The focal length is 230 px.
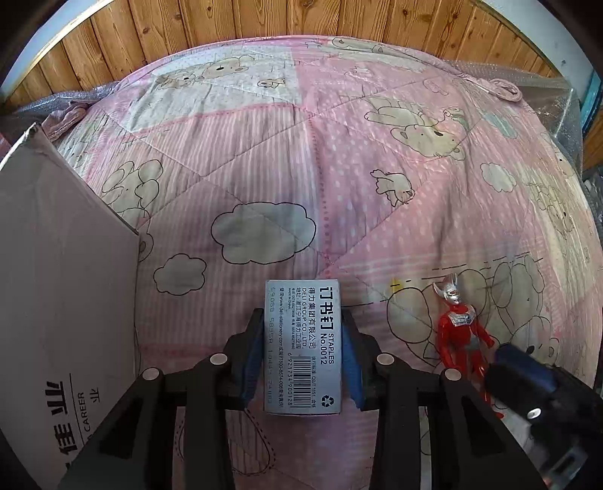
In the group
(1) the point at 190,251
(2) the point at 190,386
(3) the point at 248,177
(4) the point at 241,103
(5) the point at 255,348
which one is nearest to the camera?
(2) the point at 190,386

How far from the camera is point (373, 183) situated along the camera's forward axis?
0.539ft

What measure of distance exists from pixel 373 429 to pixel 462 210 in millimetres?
180

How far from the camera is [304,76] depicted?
0.23 metres

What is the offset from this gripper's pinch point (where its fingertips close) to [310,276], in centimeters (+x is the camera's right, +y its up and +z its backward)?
(0.5, 2.2, -0.7)

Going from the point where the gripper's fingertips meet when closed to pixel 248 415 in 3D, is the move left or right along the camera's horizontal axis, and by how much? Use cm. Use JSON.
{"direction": "left", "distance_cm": 3.0}

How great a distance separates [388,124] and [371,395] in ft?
0.76

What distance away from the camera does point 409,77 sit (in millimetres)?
257

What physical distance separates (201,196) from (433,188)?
0.19 m

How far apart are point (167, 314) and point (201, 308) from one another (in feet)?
0.08

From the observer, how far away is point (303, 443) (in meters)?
0.10

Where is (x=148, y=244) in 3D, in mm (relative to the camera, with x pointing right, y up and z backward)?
(-111, 8, -142)

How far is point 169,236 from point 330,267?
0.11m

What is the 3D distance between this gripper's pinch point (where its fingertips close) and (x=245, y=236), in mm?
61

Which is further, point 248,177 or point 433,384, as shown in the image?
point 248,177

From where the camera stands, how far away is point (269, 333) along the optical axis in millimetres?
106

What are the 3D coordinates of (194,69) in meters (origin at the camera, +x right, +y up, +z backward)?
(-0.172, 0.297, -0.251)

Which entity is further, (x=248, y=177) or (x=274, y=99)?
(x=274, y=99)

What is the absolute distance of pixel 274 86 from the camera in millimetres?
218

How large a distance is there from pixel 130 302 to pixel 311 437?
0.14 m

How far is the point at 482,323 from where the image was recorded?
4.96 inches

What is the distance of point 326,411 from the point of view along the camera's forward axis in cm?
8.9

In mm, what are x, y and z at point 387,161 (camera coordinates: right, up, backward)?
(73, 79, -175)

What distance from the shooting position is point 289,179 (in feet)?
0.54

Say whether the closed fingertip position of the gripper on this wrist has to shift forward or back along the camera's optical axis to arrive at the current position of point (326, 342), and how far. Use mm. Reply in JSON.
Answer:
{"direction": "back", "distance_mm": 28}

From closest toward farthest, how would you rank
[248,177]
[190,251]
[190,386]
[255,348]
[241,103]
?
[190,386] < [255,348] < [190,251] < [248,177] < [241,103]

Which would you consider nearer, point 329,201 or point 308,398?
point 308,398
